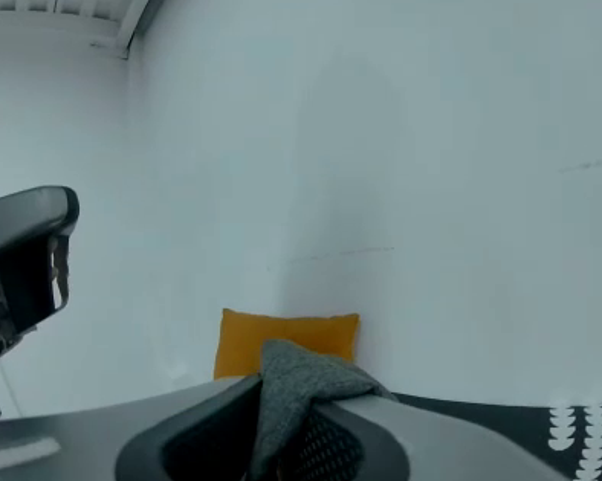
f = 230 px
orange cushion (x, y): (289, 332)
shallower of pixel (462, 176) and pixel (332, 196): pixel (462, 176)
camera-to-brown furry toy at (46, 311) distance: no brown furry toy in view
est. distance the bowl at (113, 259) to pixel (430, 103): no bowl in this image
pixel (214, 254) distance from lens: 27.7in
